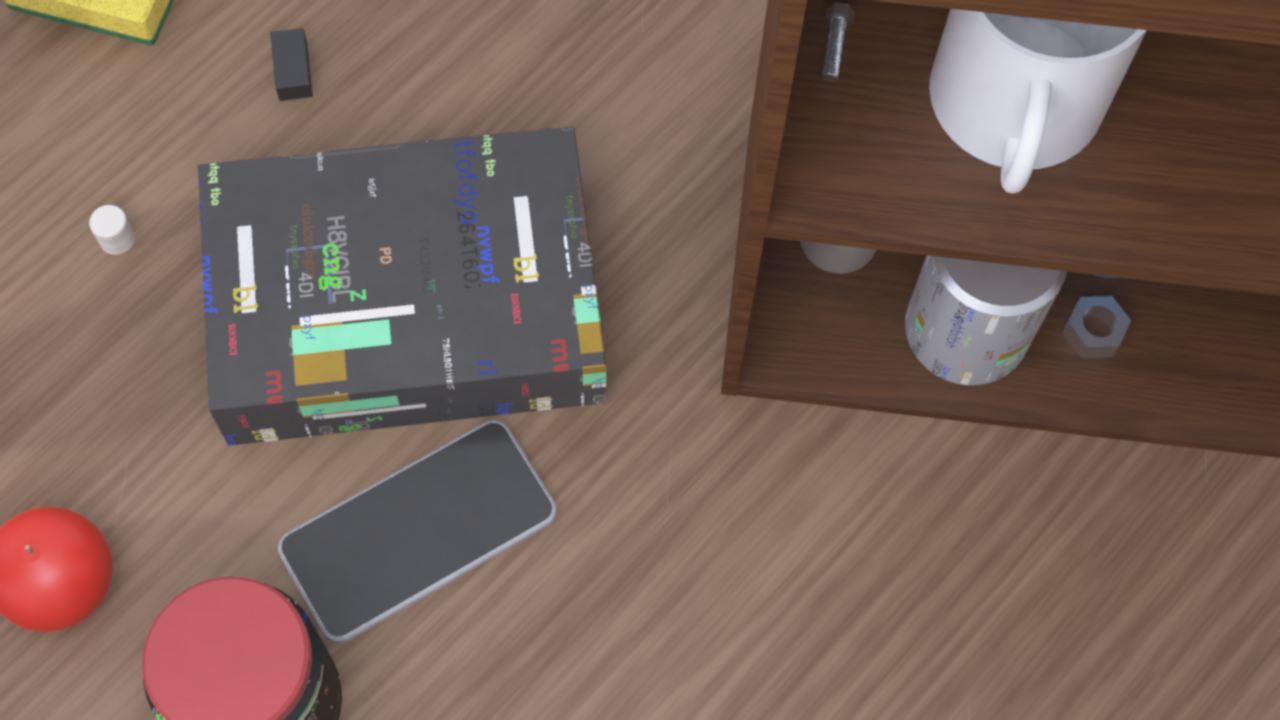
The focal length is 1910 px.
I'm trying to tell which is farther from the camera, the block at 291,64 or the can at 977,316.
Probably the block.

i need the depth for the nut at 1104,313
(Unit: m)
Approximately 1.135 m.

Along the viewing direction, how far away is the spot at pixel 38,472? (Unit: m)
Maybe 1.104 m.

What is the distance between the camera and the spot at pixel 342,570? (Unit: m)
Close to 1.077 m.

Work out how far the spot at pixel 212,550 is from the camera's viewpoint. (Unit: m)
Depth: 1.089 m.

